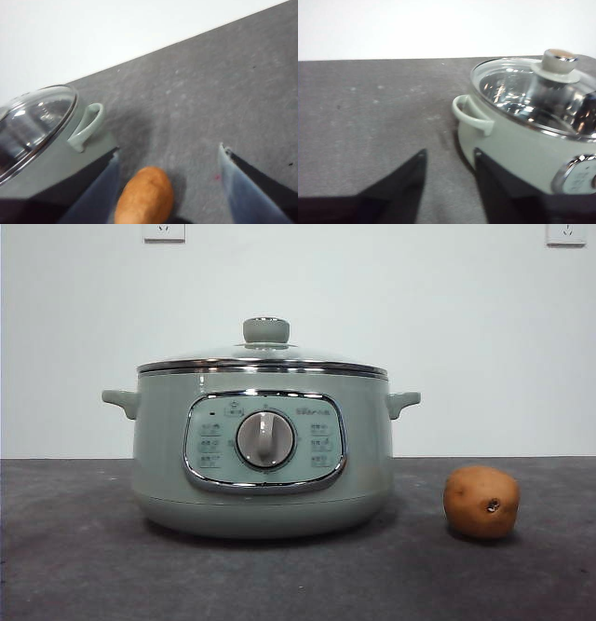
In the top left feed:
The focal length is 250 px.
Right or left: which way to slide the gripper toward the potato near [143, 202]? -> left
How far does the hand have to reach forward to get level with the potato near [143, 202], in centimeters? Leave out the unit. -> 10.7
